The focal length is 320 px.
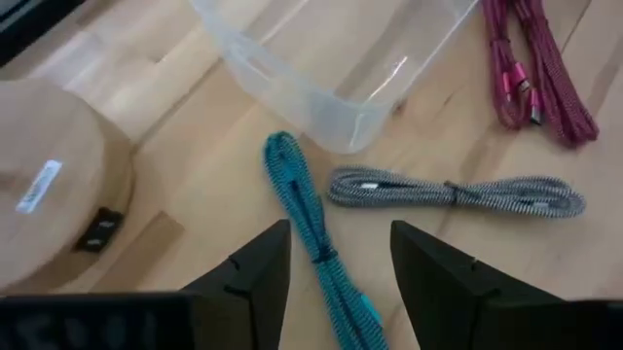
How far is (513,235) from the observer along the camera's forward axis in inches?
8.25

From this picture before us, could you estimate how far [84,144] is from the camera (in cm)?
19.2

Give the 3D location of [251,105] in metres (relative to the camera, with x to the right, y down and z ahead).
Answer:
(-0.047, -0.055, 0.239)

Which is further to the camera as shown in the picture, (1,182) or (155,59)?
(155,59)

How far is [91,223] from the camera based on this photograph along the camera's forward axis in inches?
7.18

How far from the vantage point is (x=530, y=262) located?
8.04 inches

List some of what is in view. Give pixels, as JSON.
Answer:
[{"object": "grey cable", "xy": [458, 191]}, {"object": "teal cable", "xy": [311, 233]}]

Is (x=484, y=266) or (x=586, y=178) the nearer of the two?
(x=484, y=266)

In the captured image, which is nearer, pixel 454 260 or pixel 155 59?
pixel 454 260

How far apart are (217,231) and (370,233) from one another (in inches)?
3.99

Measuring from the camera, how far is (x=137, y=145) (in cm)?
22.7

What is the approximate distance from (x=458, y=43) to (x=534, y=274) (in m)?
0.185

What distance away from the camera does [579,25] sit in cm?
26.5

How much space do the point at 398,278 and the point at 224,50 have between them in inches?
9.00

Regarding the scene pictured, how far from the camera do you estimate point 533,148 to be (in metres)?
0.230

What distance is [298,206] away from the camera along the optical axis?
204 millimetres

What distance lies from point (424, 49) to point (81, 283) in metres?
0.299

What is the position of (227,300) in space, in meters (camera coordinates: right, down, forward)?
(-0.015, 0.022, 0.055)
